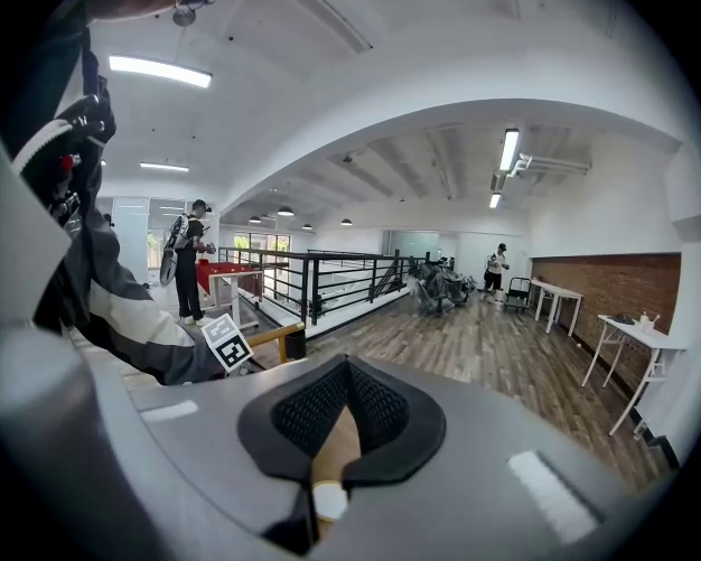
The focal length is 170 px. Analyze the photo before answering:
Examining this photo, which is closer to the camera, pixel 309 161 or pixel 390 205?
pixel 309 161

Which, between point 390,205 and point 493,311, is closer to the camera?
point 493,311

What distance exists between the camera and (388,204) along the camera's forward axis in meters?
5.31

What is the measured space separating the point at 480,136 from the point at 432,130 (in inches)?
35.32

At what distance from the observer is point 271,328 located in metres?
2.05

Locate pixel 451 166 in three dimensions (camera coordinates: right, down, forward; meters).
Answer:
(2.478, -2.748, 3.241)

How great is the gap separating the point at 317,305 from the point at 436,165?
13.235 feet

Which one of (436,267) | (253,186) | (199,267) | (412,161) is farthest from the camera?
(436,267)

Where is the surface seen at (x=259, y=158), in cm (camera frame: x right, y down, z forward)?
(-169.4, -224.7, 245.9)

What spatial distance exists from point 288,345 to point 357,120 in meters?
2.18

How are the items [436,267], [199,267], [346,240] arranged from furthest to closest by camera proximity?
[346,240], [436,267], [199,267]

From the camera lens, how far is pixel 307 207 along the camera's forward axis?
5094 millimetres

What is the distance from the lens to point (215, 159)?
3.42 m

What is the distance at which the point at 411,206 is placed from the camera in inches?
216.53

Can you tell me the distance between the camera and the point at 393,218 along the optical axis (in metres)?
5.36

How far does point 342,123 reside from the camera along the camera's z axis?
126.1 cm

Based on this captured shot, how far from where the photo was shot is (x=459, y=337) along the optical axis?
6.864 ft

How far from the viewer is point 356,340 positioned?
6.549 ft

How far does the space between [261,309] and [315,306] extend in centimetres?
102.9

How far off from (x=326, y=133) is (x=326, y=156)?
0.25m

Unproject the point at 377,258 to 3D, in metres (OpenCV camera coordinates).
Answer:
(0.500, -0.407, 3.029)

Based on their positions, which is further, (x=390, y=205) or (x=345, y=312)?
(x=390, y=205)

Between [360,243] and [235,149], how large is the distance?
4442 millimetres
